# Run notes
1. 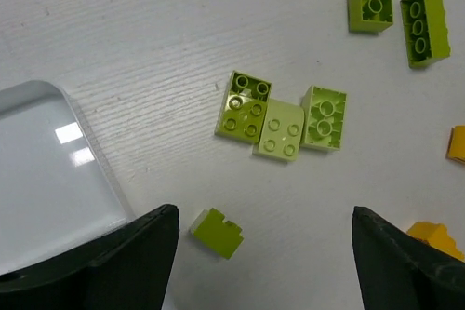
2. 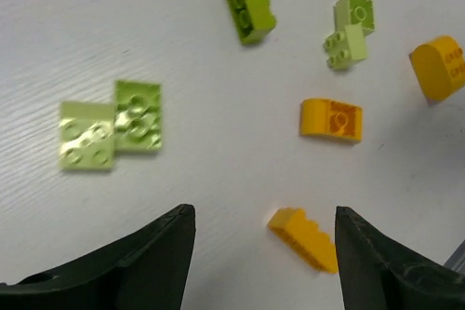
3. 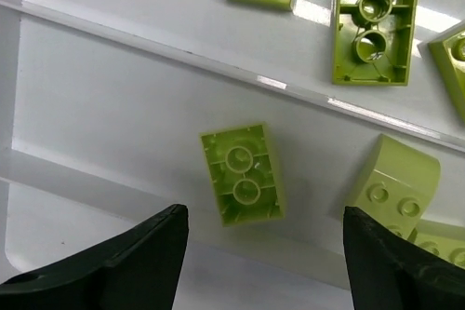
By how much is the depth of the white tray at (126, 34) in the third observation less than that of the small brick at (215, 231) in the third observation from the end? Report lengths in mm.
75
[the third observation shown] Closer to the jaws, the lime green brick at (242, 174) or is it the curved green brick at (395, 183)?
lime green brick
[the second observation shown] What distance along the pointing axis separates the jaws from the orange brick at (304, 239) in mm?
63
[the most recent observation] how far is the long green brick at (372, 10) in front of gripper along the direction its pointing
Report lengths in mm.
69
